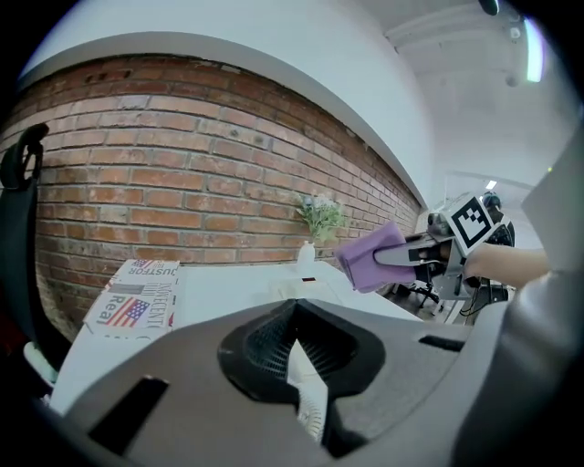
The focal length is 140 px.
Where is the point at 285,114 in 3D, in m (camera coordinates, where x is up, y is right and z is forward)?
(0.447, -0.032, 0.425)

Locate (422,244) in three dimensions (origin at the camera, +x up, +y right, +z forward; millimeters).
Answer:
(-18, 186, 157)

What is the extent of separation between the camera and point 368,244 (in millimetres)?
221

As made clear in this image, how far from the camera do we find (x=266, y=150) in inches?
17.17

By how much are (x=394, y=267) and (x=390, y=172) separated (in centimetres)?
108.0

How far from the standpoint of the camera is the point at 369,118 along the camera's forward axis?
1.525 feet

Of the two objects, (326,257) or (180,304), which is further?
(326,257)

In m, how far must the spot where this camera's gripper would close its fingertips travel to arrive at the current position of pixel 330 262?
0.697

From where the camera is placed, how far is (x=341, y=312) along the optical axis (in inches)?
3.28

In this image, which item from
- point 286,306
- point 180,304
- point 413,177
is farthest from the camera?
point 413,177

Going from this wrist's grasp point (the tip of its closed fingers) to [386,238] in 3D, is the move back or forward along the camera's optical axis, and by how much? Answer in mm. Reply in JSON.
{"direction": "forward", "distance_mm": 98}

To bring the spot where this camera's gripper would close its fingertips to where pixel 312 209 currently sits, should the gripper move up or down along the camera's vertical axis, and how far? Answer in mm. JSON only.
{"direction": "up", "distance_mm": 143}

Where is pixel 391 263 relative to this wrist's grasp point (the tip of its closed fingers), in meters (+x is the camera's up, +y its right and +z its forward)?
(0.003, 0.152, 0.087)

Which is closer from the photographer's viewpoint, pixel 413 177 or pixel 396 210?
pixel 413 177

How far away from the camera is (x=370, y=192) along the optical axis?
81.9 centimetres

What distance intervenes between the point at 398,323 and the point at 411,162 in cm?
134.4

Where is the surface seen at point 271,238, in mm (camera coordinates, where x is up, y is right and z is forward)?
(-22, -86, 531)

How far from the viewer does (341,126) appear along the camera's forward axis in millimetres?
570

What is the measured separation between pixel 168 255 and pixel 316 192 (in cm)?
61.0

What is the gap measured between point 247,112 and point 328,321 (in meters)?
0.568

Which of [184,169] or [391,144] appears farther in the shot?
[391,144]

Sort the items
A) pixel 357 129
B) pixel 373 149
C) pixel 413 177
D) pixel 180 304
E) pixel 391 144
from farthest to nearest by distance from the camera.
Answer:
pixel 413 177, pixel 373 149, pixel 391 144, pixel 357 129, pixel 180 304

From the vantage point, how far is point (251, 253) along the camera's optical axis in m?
0.503

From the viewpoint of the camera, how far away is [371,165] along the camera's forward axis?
767 mm

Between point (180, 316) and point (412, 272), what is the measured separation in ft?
1.481

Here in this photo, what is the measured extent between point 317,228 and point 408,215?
1606mm

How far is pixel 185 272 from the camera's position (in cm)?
35.9
